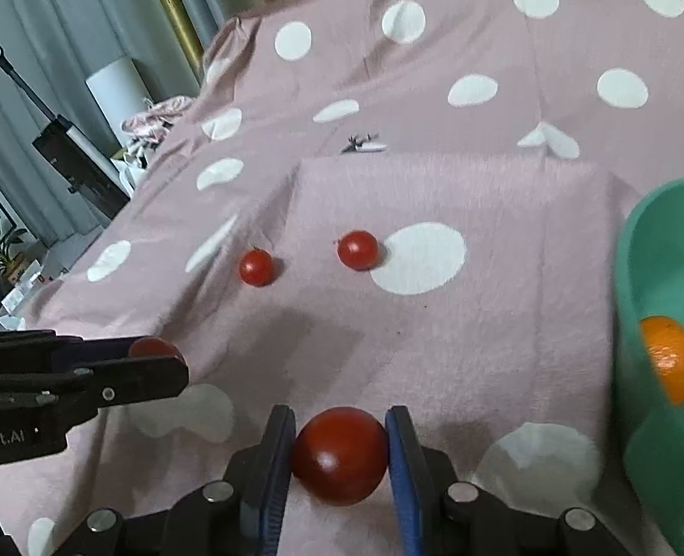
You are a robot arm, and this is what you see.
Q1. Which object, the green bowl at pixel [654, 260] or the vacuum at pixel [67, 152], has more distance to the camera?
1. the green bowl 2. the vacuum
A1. 2.

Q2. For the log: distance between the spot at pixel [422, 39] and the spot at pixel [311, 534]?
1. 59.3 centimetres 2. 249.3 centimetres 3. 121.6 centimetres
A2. 1.

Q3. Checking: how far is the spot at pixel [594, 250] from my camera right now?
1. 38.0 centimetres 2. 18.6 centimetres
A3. 2.

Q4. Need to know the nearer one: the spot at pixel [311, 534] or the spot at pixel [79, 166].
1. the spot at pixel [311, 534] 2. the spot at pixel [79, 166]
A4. 1.

